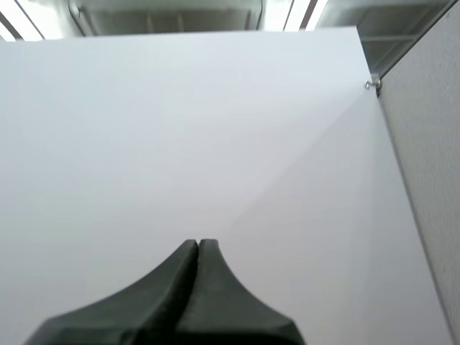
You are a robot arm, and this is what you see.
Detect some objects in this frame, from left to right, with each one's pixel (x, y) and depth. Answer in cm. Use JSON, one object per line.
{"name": "white panel", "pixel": [115, 153], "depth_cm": 51.5}
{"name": "metal hook", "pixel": [376, 83], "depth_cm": 59.3}

